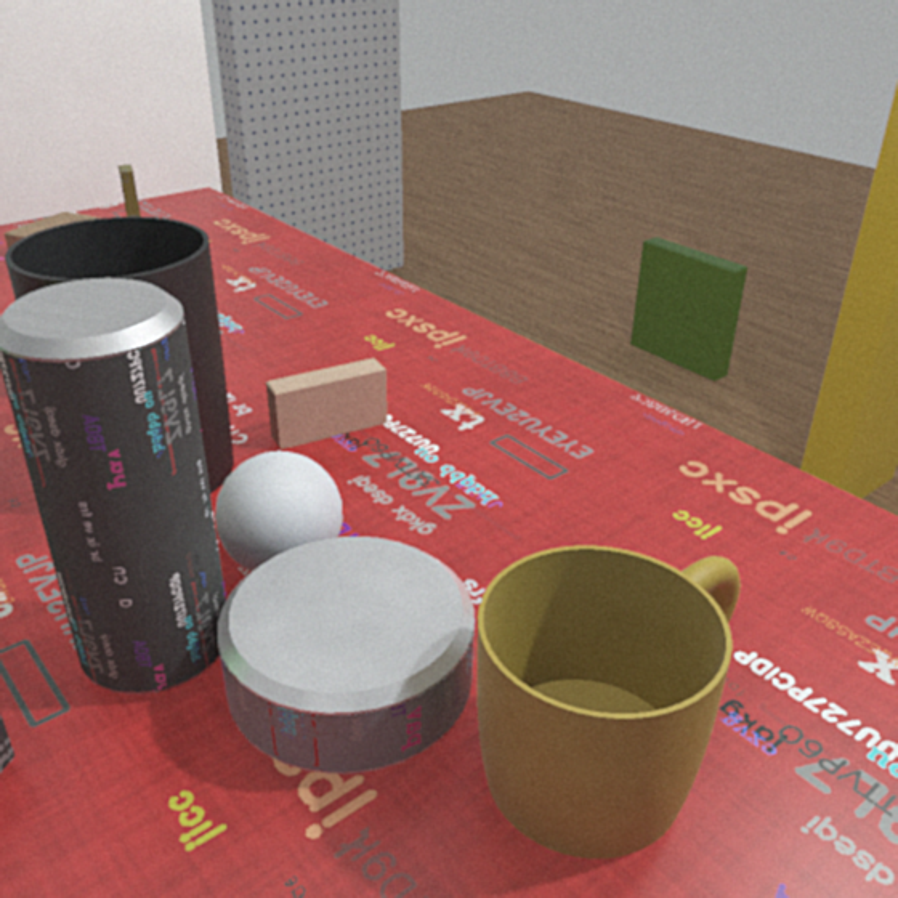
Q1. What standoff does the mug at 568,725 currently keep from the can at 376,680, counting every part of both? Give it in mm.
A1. About 8 mm

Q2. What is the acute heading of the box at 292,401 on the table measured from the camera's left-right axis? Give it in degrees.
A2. About 29 degrees

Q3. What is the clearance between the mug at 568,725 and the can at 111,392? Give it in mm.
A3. About 97 mm

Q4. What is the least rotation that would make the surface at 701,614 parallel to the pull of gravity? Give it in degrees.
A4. About 0 degrees

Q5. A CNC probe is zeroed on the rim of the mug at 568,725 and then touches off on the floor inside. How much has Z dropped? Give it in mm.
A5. About 54 mm

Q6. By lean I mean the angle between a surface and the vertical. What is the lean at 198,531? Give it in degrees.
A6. About 0 degrees

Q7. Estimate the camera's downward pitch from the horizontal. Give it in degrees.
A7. About 31 degrees

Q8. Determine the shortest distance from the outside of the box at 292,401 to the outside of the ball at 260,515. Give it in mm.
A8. About 66 mm

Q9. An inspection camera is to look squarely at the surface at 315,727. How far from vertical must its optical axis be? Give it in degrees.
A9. About 90 degrees

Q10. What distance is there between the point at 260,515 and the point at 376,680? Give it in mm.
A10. About 93 mm

